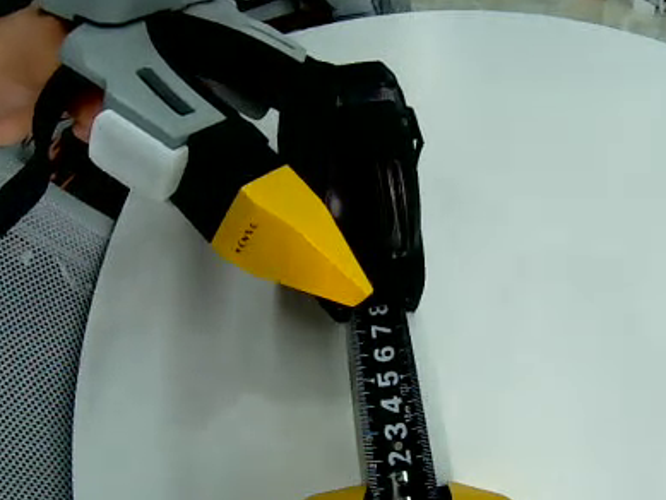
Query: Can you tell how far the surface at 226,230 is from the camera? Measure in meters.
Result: 0.111 m
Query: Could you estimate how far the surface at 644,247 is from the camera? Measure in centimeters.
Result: 13.4 cm
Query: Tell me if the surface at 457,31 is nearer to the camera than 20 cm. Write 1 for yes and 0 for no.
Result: 0
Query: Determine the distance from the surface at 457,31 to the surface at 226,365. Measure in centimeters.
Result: 36.8 cm
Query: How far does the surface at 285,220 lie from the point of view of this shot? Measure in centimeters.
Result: 10.7 cm
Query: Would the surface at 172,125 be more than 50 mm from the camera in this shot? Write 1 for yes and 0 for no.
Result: 1
